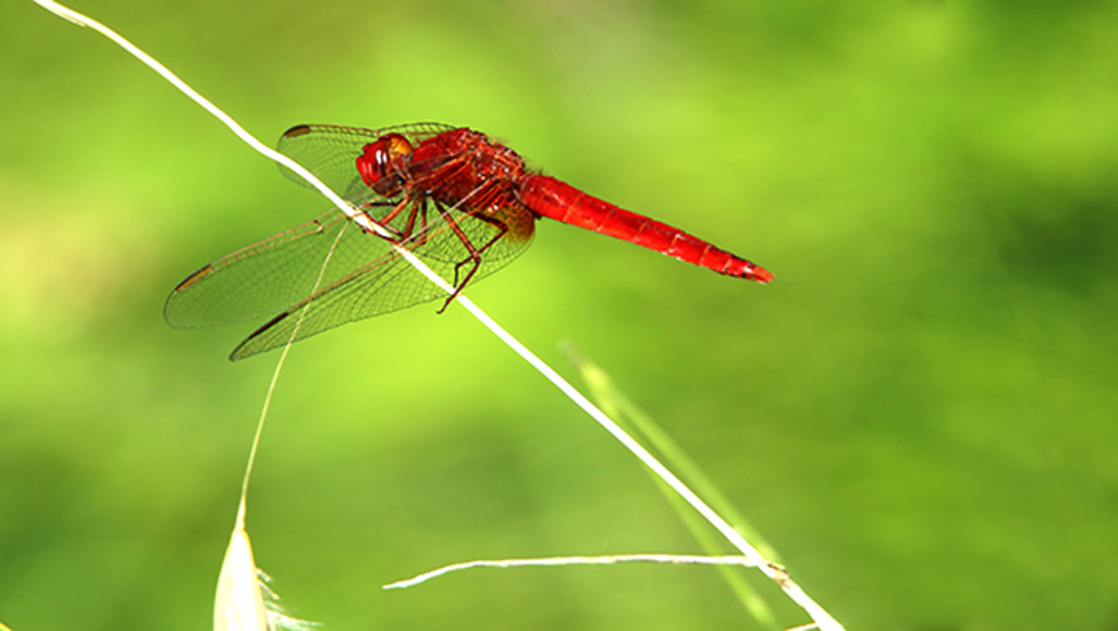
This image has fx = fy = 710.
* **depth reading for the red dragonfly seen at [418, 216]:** 59 mm
